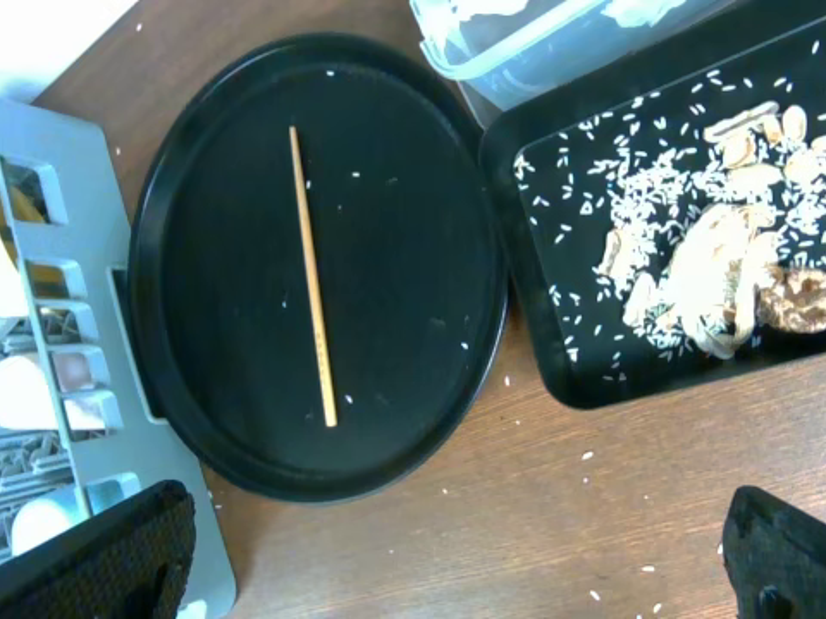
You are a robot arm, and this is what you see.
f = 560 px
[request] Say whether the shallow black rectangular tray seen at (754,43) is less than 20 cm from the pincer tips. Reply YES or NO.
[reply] NO
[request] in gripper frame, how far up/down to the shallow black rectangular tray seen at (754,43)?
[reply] up: 7.8 cm
